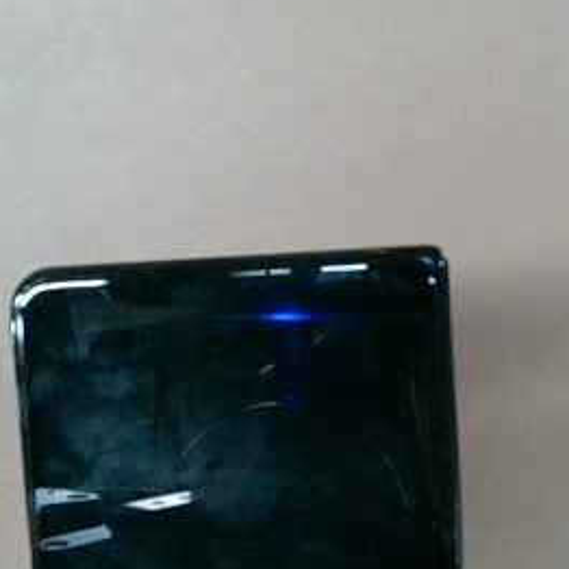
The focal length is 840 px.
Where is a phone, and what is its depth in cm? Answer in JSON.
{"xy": [239, 420], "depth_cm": 14.4}
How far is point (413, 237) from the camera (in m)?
0.309
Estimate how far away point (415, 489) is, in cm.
14.5
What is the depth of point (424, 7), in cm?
29.7
